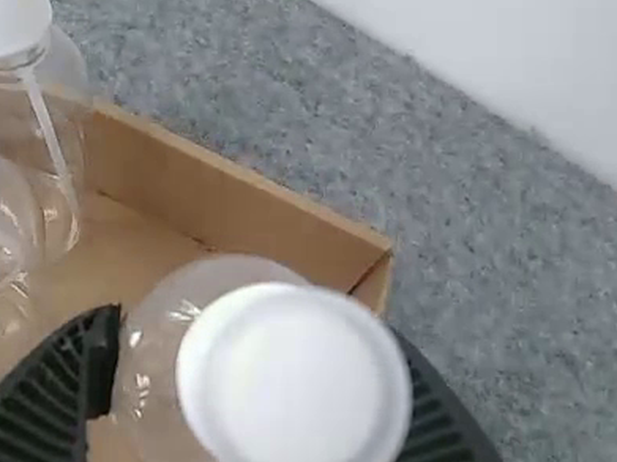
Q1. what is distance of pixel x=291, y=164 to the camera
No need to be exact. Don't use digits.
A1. fourteen inches

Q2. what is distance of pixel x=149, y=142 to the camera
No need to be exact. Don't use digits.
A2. ten inches

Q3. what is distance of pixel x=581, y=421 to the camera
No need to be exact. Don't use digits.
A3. thirteen inches

